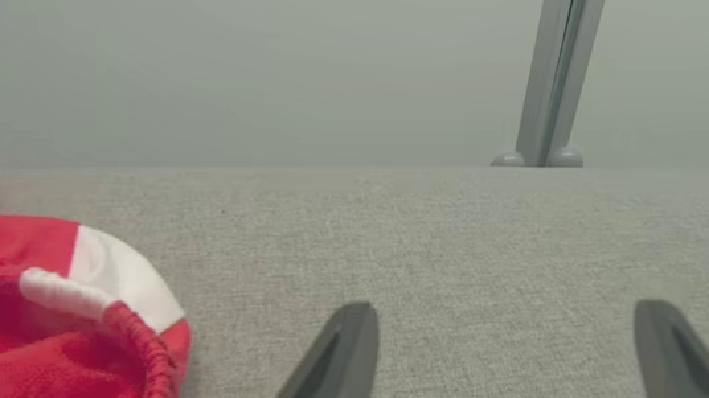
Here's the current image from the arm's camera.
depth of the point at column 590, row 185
342 millimeters from the camera.

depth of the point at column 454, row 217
299 millimeters from the camera.

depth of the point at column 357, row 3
591 millimeters from the camera.

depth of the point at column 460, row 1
600 millimeters from the camera.

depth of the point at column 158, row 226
288 millimeters from the camera.

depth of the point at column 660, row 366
81 millimeters from the camera.

